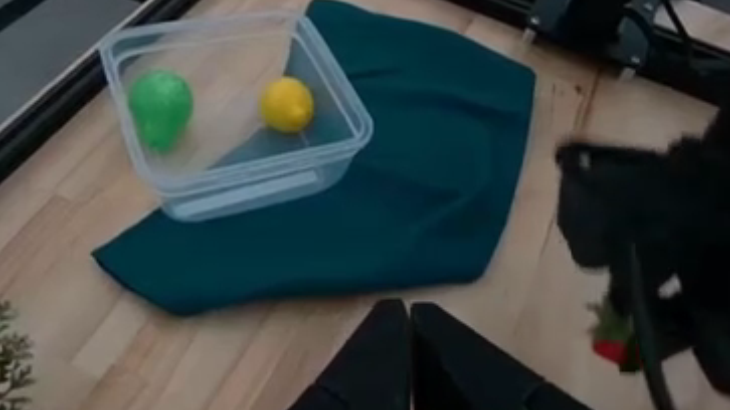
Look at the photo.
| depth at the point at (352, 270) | 0.473 metres |
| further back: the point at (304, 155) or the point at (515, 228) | the point at (515, 228) |
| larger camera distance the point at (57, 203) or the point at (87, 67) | the point at (87, 67) |
